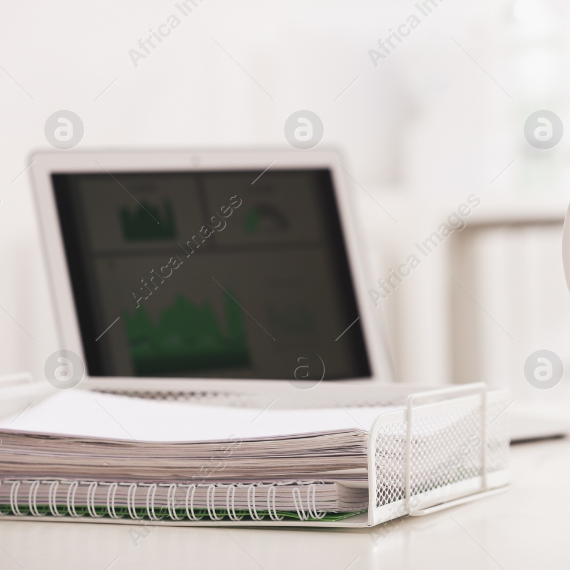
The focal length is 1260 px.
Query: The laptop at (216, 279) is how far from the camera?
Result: Close to 37.5 inches.
